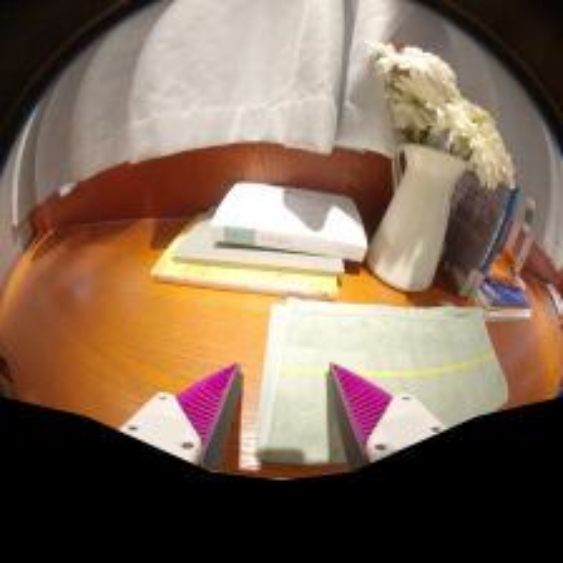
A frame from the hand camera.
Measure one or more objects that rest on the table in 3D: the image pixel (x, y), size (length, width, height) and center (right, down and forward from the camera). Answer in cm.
- yellow book: [257, 280]; [27.2, 9.1, 1.9]; [-5.8, -1.8, 31.6] cm

